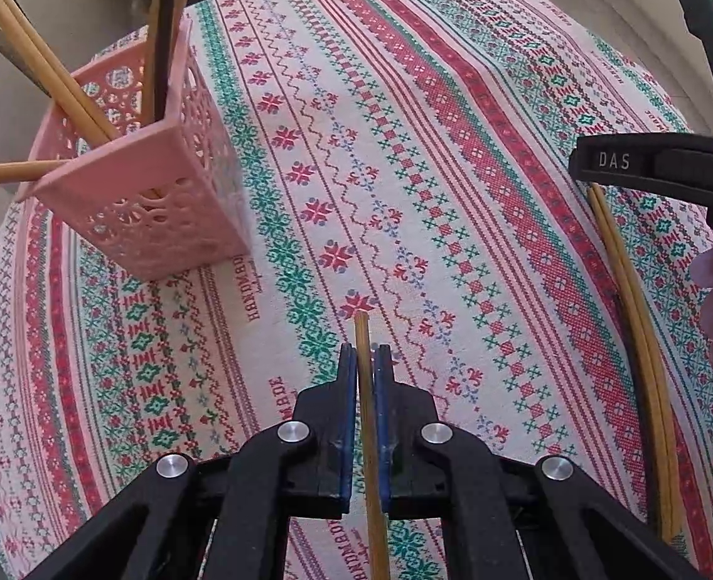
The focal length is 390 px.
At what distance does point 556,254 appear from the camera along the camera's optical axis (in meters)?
0.186

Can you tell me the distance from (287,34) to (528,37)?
190 millimetres

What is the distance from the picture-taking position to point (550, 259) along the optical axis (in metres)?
0.185

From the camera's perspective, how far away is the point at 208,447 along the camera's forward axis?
0.560 ft

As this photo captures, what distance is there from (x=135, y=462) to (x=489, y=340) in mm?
195

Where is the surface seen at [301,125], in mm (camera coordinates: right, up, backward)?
(-35, 101, -223)

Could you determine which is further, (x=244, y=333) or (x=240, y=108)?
(x=240, y=108)

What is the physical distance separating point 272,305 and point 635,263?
20.5 cm

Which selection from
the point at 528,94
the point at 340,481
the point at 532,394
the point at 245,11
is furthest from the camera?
the point at 245,11

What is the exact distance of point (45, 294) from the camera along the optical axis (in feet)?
0.676

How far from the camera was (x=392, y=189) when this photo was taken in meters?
0.206

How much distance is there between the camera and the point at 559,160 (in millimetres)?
204

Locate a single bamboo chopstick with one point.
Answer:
[371,431]

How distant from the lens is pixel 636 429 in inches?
6.01

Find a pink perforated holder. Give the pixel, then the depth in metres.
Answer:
(161,192), 0.138 metres

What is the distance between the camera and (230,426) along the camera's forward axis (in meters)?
0.173

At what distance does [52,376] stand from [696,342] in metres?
0.397

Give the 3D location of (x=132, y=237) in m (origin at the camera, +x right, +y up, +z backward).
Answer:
(-0.103, 0.022, -0.155)

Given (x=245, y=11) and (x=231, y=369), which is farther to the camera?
(x=245, y=11)
